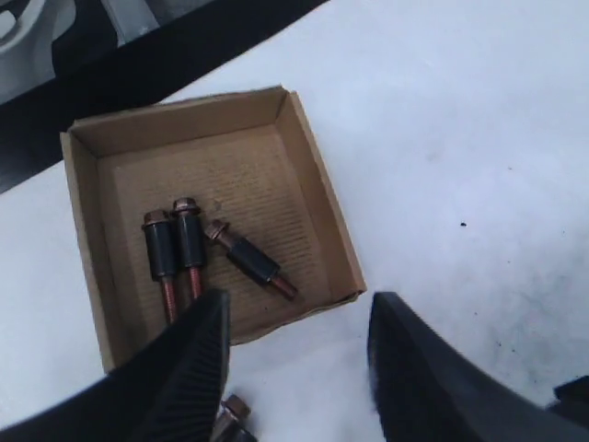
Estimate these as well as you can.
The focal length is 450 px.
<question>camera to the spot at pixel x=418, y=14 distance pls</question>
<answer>42.2cm</answer>
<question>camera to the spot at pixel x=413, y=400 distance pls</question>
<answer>8.6cm</answer>
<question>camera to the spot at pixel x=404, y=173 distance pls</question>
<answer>36.0cm</answer>
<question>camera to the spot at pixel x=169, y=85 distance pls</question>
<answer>36.1cm</answer>
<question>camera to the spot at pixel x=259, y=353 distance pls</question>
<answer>29.5cm</answer>
